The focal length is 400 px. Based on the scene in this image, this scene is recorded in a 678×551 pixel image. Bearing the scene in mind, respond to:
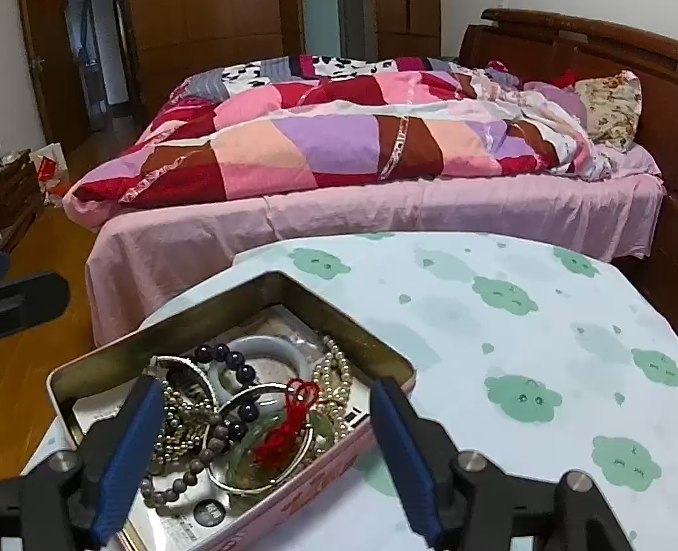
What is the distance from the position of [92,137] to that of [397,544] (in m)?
4.22

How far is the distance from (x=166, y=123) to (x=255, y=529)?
1.34m

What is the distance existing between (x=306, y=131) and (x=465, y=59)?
87.50 inches

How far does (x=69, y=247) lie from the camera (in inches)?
61.88

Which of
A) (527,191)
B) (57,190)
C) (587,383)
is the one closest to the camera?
(587,383)

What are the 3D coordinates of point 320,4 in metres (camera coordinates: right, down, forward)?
(-0.050, -2.710, 3.321)

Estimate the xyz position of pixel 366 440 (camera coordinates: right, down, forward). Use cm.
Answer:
(1.9, 9.8, 22.5)

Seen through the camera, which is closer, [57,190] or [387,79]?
[387,79]

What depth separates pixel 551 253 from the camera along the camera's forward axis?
424mm

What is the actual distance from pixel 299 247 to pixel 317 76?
5.584 feet

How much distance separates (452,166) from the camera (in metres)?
1.00

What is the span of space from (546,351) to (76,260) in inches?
70.46

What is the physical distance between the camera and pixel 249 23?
8.786 ft

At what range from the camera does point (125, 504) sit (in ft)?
0.23

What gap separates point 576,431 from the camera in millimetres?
247

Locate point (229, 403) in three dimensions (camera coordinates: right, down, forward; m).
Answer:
(-0.066, 0.079, 0.229)

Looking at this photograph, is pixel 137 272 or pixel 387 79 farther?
pixel 387 79

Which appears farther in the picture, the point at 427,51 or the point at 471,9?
the point at 427,51

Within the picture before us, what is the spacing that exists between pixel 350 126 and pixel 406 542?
924 millimetres

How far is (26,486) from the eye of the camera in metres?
0.05

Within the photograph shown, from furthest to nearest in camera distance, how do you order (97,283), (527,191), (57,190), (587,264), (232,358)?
(57,190), (527,191), (97,283), (587,264), (232,358)

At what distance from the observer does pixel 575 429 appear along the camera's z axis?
0.815 ft

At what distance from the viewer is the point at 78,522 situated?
0.05 metres
